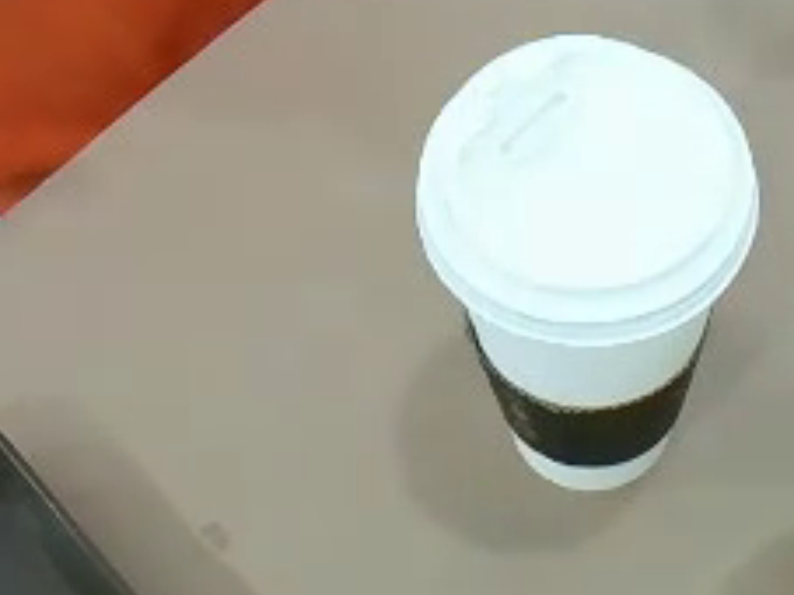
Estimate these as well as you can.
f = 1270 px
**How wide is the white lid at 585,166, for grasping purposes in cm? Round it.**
9 centimeters

